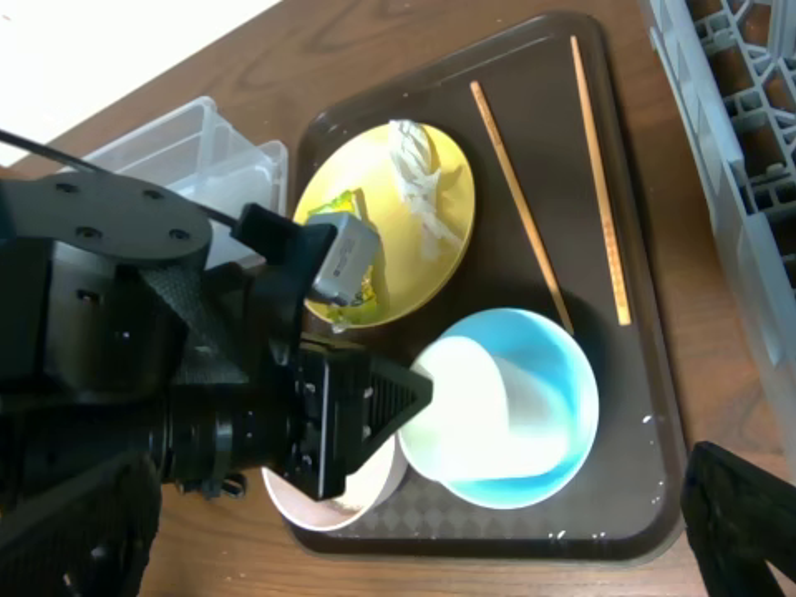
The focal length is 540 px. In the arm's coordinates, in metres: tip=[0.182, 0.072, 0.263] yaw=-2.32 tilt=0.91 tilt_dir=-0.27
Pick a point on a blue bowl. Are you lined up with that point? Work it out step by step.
Blue bowl: pixel (516, 332)
Where the gripper would land if lowered vertically: (645, 492)
Gap right in the picture ≈ -0.057 m
Gap up in the picture ≈ 0.095 m
Picture right, in the arm's axes = (cos(yaw), sin(yaw)) = (cos(-2.32), sin(-2.32)) = (-0.681, -0.732)
Picture up, in the arm's axes = (-sin(yaw), cos(yaw)) = (0.732, -0.681)
Move = gap right * picture right + gap up * picture up = -0.057 * (-0.681, -0.732) + 0.095 * (0.732, -0.681) = (0.108, -0.023) m
Target = tip + move = (0.182, 0.072) + (0.108, -0.023) = (0.290, 0.049) m
Length of the move = sqrt(0.108^2 + (-0.023)^2) = 0.110 m
Lined up (within 0.02 m)? 0.110 >= 0.02, so no
